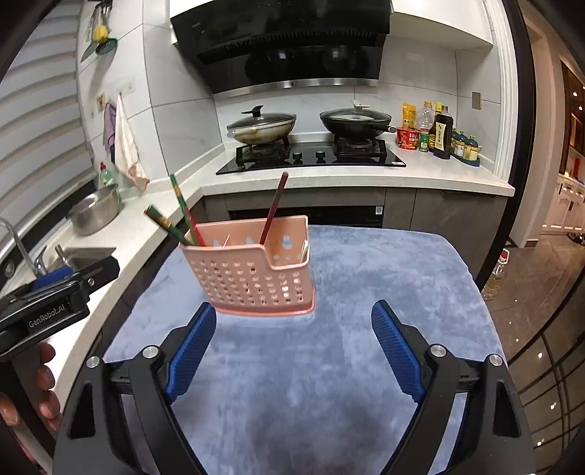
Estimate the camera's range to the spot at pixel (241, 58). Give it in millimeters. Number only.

790

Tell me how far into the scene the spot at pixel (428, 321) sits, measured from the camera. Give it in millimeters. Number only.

293

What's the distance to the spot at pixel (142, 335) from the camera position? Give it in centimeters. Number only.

33.3

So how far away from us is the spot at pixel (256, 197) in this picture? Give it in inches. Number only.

31.7

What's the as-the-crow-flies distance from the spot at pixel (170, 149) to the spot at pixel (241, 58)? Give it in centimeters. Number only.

57.2

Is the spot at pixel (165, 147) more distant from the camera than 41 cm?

Yes

